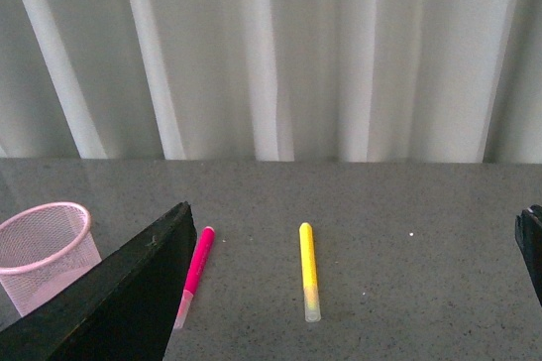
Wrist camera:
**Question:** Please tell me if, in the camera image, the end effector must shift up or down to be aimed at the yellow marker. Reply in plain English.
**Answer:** Shift down.

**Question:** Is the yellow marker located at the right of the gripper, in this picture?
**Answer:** no

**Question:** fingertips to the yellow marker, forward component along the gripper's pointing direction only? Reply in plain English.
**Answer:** 22.2 cm.

